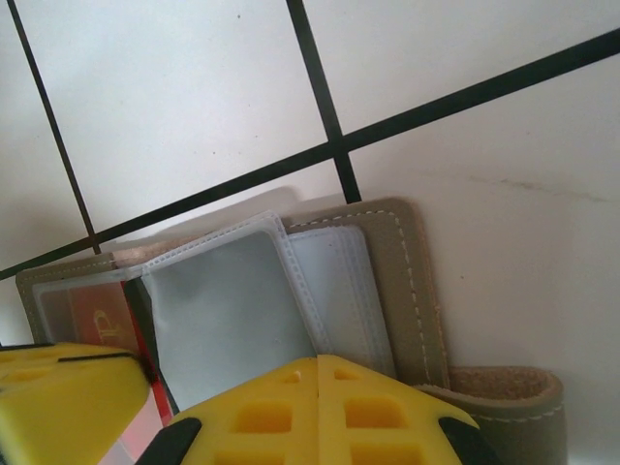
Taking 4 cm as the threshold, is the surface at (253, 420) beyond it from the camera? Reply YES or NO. YES
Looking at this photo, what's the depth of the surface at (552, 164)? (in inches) The camera is 2.8 in from the surface at (552, 164).
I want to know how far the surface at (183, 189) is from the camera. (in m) Around 0.112 m.
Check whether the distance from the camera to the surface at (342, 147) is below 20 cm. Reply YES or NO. YES
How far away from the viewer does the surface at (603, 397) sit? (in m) Looks like 0.074 m.
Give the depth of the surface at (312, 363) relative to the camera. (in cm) 8.5 cm or so.
